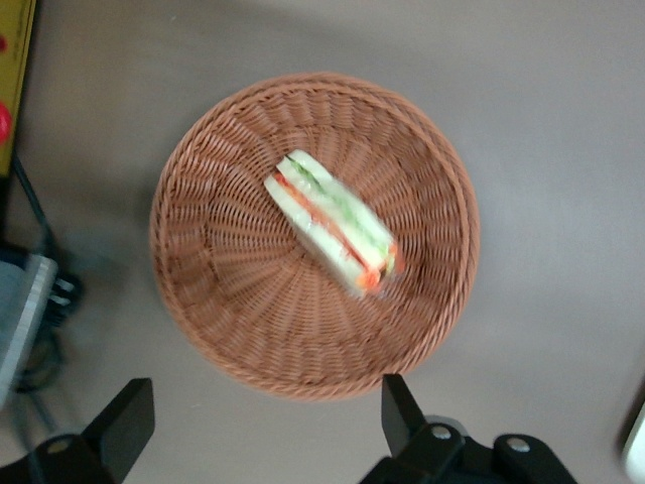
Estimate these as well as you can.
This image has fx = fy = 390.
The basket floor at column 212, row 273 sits forty centimetres from the camera.
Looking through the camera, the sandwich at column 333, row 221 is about twenty-nine centimetres away.
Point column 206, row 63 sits thirty-eight centimetres from the camera.
